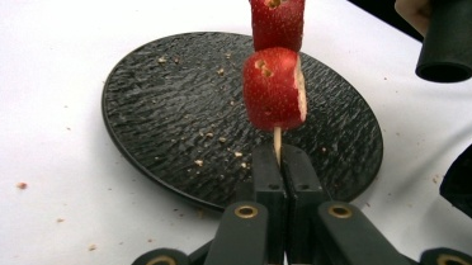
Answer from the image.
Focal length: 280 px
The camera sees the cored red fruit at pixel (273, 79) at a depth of 89 mm.
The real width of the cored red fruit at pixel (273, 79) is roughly 20 mm.
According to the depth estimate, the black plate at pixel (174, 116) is 196 mm from the camera.
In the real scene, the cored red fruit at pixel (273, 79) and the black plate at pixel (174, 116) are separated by 123 mm, point to point.
